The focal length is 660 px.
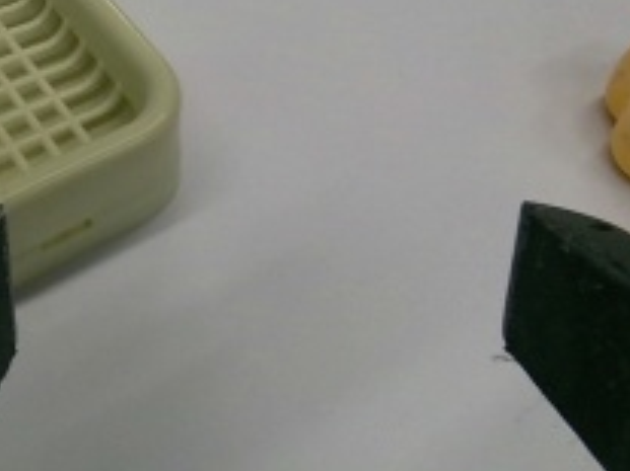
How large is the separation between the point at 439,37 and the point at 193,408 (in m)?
0.160

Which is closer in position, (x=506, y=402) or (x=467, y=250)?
(x=506, y=402)

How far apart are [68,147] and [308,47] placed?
9.5 cm

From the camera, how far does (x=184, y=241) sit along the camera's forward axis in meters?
0.173

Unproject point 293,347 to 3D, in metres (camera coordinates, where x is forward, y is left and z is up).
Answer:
(0.165, 0.006, -0.027)

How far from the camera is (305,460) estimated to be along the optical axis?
151 millimetres

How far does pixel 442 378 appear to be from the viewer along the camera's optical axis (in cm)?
17.1

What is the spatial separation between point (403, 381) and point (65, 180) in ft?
0.307

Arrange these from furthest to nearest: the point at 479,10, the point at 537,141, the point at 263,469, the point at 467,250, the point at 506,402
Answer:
1. the point at 479,10
2. the point at 537,141
3. the point at 467,250
4. the point at 506,402
5. the point at 263,469

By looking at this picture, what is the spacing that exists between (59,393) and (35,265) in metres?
0.031

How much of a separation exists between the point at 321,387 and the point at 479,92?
12.1cm

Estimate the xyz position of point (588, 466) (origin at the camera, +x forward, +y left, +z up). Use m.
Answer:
(0.169, -0.062, -0.053)

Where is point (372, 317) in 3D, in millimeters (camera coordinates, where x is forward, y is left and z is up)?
(175, -14, -21)

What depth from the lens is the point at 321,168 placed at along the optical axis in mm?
198

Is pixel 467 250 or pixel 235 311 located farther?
pixel 467 250

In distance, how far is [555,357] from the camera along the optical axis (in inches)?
3.77

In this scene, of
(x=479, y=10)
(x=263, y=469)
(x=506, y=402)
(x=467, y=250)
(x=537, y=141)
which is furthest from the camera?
(x=479, y=10)

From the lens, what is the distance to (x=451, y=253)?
7.58 inches

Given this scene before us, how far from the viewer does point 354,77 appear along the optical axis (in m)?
0.222

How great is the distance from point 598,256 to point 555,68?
0.177m

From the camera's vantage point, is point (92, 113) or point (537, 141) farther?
point (537, 141)

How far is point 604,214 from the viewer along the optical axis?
21.4cm

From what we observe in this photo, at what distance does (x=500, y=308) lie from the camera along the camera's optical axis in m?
0.186
